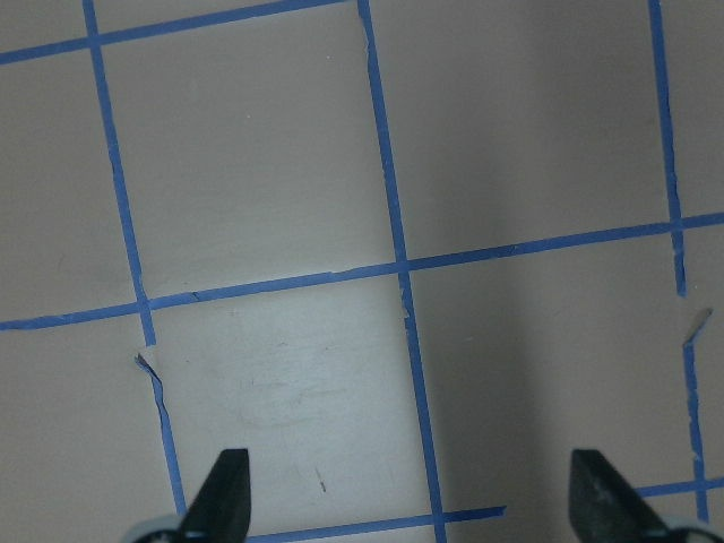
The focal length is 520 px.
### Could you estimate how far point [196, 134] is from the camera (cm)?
Approximately 46.5 cm

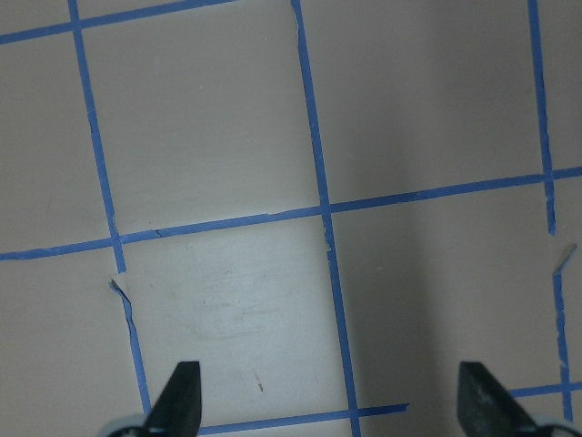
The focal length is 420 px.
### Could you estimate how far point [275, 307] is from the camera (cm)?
Approximately 48.0 cm

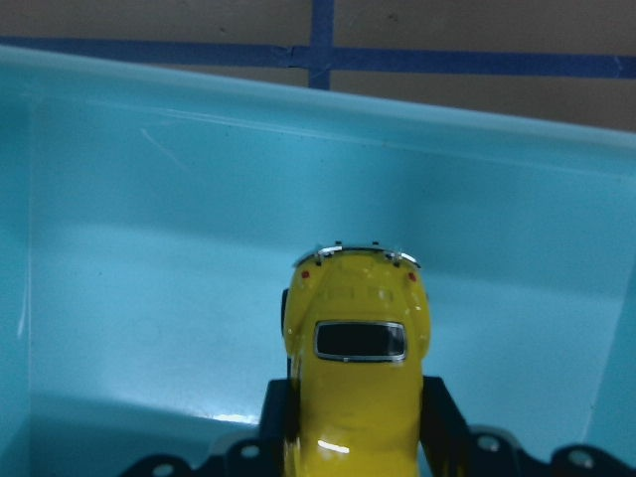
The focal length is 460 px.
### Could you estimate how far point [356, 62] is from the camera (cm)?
Approximately 21.3 cm

